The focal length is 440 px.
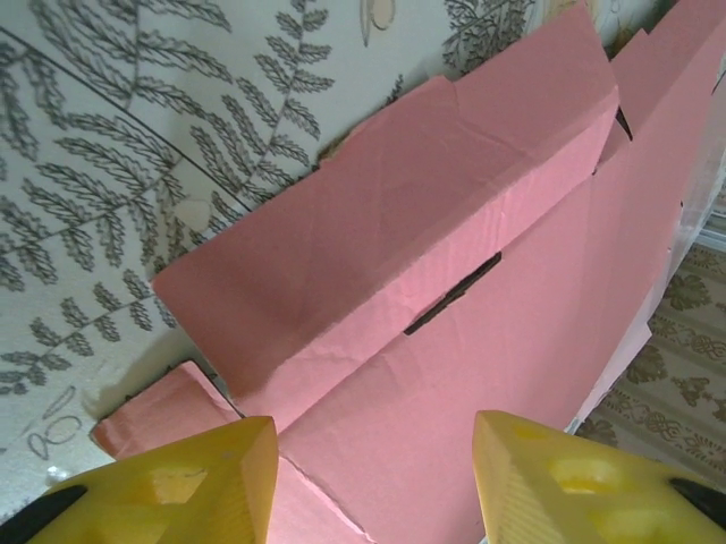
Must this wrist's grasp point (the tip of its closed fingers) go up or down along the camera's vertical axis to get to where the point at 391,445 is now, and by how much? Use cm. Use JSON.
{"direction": "down", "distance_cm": 2.4}

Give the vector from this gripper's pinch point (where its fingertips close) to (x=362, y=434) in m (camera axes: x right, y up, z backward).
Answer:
(-0.003, -0.014, -0.039)

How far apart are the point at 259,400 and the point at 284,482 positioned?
4.2cm

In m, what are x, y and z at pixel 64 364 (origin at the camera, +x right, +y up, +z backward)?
(-0.053, -0.016, -0.077)

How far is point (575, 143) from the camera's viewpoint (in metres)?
0.12

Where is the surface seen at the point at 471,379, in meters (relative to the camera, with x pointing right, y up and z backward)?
(0.038, -0.039, -0.162)

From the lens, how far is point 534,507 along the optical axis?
59 mm

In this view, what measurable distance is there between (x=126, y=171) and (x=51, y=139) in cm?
1.1

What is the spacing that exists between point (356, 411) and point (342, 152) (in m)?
0.07

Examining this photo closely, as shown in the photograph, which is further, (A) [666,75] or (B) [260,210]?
(A) [666,75]

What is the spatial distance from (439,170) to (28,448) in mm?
99

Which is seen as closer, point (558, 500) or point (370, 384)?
point (558, 500)

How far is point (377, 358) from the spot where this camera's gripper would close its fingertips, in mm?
26

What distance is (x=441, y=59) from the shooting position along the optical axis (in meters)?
0.11

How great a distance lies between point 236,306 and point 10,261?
0.118 ft

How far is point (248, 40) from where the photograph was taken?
76 millimetres

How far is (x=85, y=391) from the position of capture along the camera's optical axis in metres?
0.08

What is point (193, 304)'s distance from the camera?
0.08 m

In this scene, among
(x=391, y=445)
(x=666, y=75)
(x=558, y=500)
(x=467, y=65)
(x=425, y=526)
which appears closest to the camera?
(x=558, y=500)

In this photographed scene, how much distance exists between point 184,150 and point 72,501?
2.21 inches

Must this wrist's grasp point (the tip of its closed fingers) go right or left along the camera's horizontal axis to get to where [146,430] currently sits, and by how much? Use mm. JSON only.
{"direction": "left", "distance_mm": 49}

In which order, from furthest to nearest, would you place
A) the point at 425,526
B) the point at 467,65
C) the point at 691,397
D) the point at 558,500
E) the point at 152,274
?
the point at 691,397 > the point at 425,526 > the point at 467,65 > the point at 152,274 > the point at 558,500

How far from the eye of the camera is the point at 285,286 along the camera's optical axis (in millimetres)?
90

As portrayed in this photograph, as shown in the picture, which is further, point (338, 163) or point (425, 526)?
point (425, 526)

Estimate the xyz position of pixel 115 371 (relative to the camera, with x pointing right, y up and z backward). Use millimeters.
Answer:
(-48, -19, -84)

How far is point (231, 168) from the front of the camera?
8.4 centimetres

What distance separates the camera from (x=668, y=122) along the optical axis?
189mm
